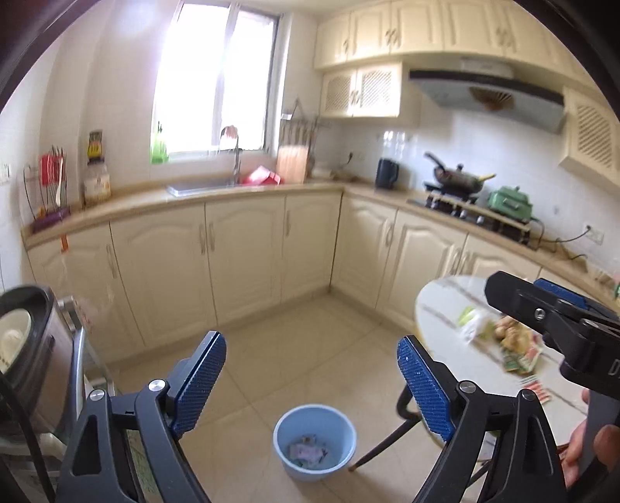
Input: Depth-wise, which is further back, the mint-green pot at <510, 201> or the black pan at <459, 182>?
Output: the black pan
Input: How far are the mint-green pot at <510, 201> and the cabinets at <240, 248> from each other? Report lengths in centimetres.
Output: 138.9 centimeters
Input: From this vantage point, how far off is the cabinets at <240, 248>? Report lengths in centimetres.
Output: 125.7 centimeters
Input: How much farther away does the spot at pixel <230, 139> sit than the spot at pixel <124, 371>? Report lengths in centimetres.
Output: 41.1 centimeters
